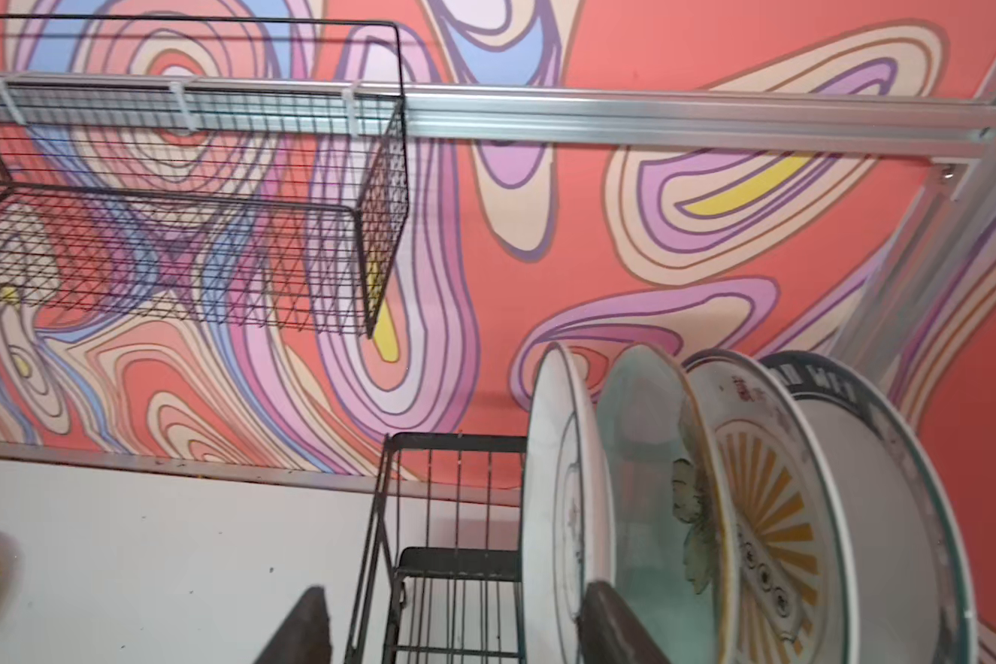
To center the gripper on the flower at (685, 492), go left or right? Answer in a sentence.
To grasp the flower at (685, 492), the jaws have to slide right.
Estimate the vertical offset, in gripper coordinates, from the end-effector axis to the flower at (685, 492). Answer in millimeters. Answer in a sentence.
The gripper's vertical error to the flower at (685, 492), expressed in its own frame, is 99 millimeters down.
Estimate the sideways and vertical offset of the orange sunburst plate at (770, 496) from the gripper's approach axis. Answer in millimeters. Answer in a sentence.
The alignment correction needed for the orange sunburst plate at (770, 496) in the gripper's own frame is 159 millimeters right and 103 millimeters down.
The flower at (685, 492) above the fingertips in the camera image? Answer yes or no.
Yes.
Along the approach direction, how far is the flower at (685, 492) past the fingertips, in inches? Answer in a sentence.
Ignoring sideways offset, the flower at (685, 492) is ahead of the fingertips along the approach axis by 5.2 inches.
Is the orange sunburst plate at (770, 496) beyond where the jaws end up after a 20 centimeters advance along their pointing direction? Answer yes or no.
No
